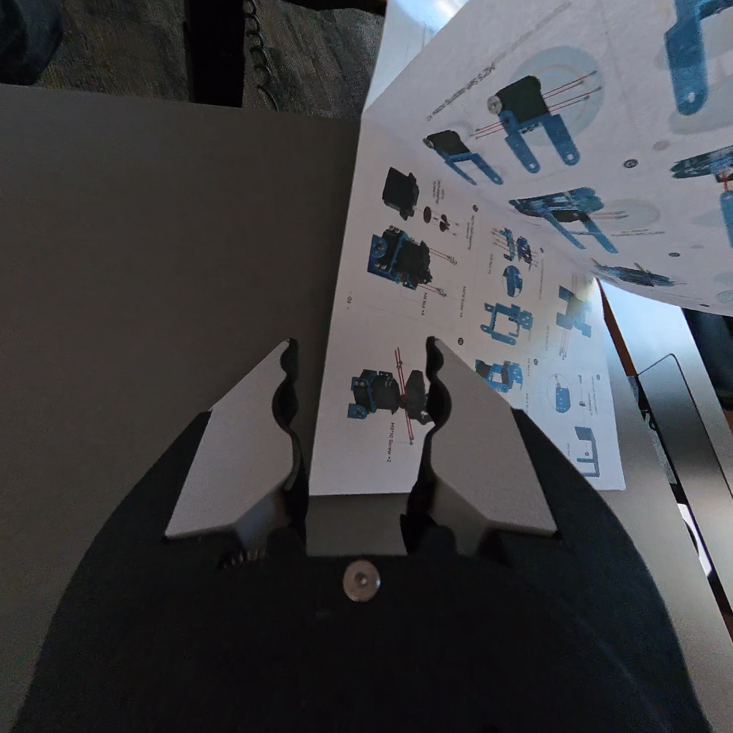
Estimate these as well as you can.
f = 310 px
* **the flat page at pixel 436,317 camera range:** 22 centimeters.
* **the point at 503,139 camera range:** 18 centimeters.
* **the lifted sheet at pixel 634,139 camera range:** 14 centimeters.
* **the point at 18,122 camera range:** 14 centimeters.
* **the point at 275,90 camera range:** 113 centimeters.
